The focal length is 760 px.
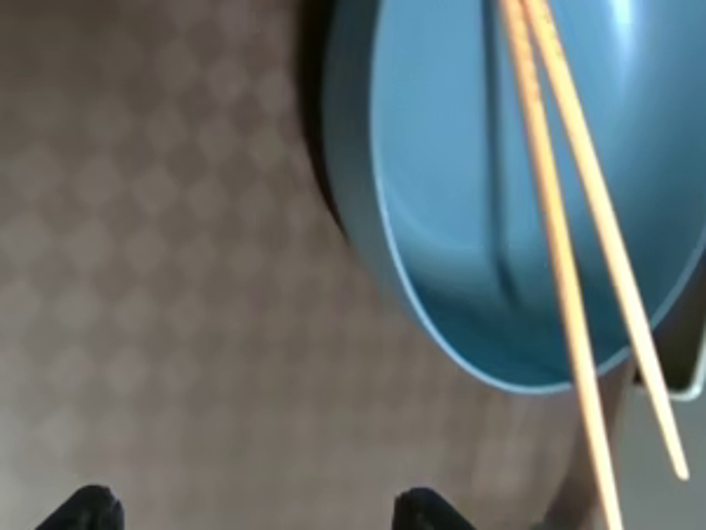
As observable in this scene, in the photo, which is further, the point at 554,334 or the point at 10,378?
the point at 554,334

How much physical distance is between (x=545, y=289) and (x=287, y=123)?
139 mm

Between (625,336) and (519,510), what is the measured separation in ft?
0.359

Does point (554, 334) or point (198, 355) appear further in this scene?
point (554, 334)

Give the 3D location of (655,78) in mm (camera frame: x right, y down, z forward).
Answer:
(122, -76, 329)

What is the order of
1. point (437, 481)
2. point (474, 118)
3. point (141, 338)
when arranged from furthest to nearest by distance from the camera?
1. point (437, 481)
2. point (474, 118)
3. point (141, 338)

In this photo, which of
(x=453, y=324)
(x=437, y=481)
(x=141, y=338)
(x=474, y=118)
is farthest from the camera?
(x=437, y=481)

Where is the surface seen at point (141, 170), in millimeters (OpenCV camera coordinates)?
(-60, -27, 208)

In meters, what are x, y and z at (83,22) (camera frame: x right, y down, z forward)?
(-0.070, -0.063, 0.190)

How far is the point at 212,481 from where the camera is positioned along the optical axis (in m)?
0.244

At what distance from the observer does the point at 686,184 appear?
329 millimetres

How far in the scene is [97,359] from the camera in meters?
0.209

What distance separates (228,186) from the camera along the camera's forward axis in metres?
0.229

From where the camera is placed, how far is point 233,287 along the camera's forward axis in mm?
236

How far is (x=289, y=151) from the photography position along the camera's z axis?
0.795 feet

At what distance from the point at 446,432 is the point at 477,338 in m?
0.059

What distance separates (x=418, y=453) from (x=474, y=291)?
0.068 meters

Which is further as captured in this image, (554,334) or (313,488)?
(554,334)

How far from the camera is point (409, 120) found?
0.888 ft

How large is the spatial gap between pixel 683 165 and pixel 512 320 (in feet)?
0.326

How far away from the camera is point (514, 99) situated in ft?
1.000

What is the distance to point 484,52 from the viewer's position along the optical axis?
0.949ft

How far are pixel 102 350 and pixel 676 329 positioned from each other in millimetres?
295
